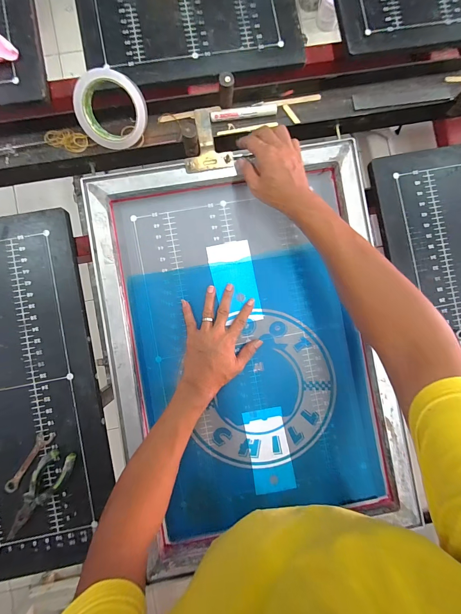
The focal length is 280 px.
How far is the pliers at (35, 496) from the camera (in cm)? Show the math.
Edge pixels: (73, 452), (6, 541)
Real size across the line of sight ≈ 18.1 cm
Size in pixels = √((73 - 6)² + (541 - 452)²) = 111 px
Depth = focal length · real size / size in pixels = 280 · 18.1 / 111 = 45.7 cm
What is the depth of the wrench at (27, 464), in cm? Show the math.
Edge pixels: (52, 432), (7, 493)
Real size across the line of sight ≈ 12.4 cm
Size in pixels = √((52 - 7)² + (493 - 432)²) = 76 px
Depth = focal length · real size / size in pixels = 280 · 12.4 / 76 = 45.7 cm
